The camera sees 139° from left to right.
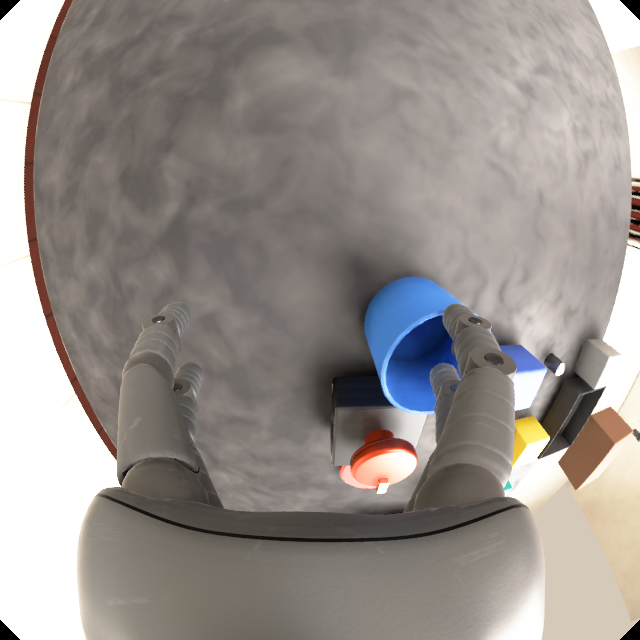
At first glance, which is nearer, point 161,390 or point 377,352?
point 161,390

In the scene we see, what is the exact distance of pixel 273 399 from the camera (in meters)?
0.250

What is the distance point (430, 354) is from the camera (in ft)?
0.730

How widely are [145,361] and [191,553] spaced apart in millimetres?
66

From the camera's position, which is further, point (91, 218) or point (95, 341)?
point (95, 341)

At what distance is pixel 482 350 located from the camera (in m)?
0.078

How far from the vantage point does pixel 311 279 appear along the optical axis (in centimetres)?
20.2

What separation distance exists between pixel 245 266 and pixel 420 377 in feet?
0.546

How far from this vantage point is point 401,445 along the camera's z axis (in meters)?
0.172

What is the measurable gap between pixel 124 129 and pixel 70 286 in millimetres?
177

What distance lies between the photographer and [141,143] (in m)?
0.150

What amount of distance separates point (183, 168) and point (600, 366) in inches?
19.54

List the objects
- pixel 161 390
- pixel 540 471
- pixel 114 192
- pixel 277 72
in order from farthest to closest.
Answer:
pixel 540 471 → pixel 114 192 → pixel 277 72 → pixel 161 390

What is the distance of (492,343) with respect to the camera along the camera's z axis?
3.32 inches

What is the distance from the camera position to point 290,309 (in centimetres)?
21.2

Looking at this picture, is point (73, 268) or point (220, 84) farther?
point (73, 268)

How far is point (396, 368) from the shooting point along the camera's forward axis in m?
0.214

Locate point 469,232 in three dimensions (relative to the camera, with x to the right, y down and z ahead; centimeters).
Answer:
(12.2, -7.1, 18.4)

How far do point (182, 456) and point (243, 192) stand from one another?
0.180 meters

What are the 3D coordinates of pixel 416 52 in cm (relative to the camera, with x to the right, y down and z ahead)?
(7.6, -21.2, 12.2)

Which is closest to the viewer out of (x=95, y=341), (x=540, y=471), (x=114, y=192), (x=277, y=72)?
(x=277, y=72)

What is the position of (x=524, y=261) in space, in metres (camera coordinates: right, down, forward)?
(0.191, -0.055, 0.191)

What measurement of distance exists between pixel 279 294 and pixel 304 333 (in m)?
0.039
